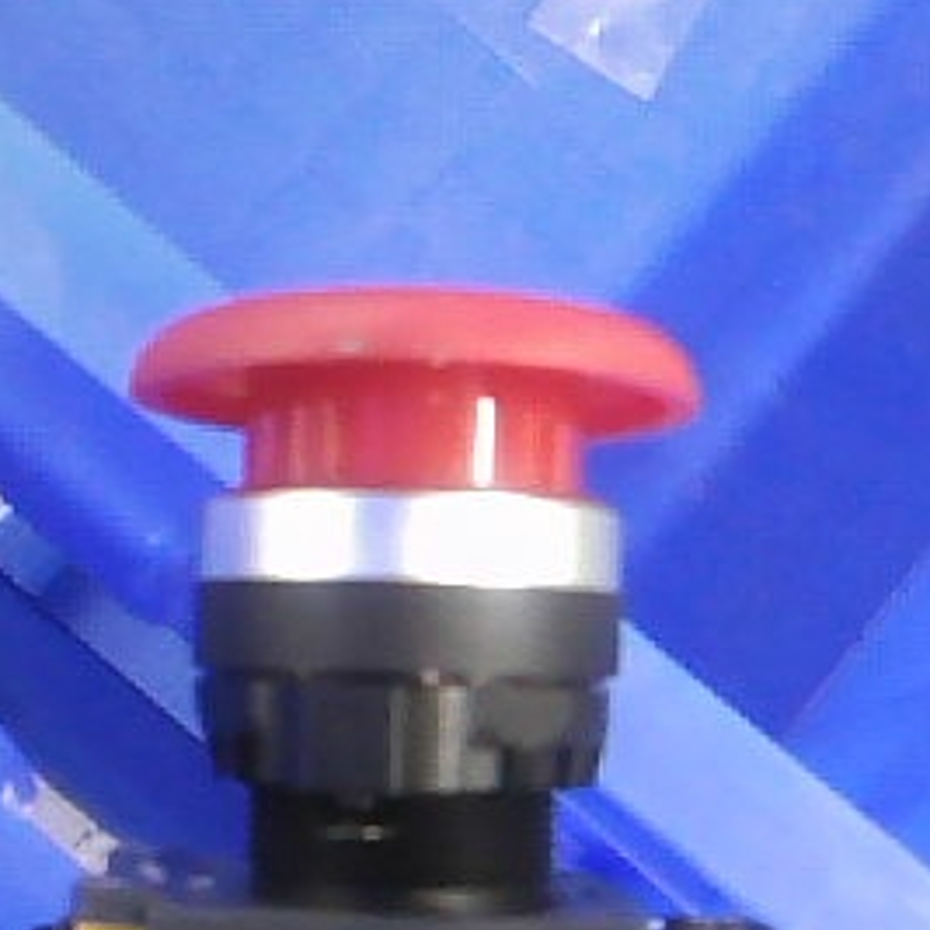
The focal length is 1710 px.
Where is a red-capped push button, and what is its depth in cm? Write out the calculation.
Location: (350, 384)
Edges: (133, 384), (697, 397)
Size in pixels = sqrt((697 - 133)^2 + (397 - 384)^2) = 564 px
Physical size: about 3.5 cm
Distance = focal length * physical size / size in pixels = 1710 * 3.5 / 564 = 10.6 cm
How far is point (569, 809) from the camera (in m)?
0.174
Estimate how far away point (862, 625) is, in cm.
35.3
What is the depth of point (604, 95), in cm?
37.2
